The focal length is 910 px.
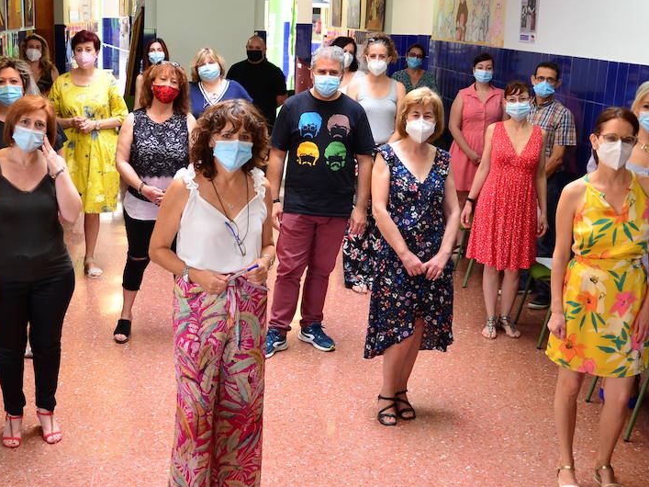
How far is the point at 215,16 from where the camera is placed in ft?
43.5

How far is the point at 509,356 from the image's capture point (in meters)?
5.69

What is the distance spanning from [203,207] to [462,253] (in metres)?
5.19

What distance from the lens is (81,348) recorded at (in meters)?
5.36

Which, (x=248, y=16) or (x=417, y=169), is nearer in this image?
(x=417, y=169)

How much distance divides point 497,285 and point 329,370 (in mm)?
1652

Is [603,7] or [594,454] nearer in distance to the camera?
[594,454]

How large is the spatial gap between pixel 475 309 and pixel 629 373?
109 inches

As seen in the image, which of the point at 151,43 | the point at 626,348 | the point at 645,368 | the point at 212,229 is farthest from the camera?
the point at 151,43

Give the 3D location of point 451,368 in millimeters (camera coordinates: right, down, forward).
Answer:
(745, 737, 5443)

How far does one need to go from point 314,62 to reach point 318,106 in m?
0.24

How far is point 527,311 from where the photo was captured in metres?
6.64

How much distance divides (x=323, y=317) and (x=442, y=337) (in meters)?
1.62

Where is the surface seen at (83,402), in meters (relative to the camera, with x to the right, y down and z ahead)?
(-1.25, 0.83, 4.61)

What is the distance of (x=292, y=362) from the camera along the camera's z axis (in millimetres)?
5366

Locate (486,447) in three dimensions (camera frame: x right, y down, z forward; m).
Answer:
(0.78, 0.98, 4.44)

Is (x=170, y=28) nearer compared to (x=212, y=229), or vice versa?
(x=212, y=229)

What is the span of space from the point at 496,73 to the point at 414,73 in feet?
5.96

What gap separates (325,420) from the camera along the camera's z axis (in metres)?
4.61

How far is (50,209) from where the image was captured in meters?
3.83

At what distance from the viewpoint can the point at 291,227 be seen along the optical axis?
206 inches

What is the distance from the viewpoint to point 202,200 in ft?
10.5

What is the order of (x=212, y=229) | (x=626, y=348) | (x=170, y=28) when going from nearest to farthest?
(x=212, y=229), (x=626, y=348), (x=170, y=28)
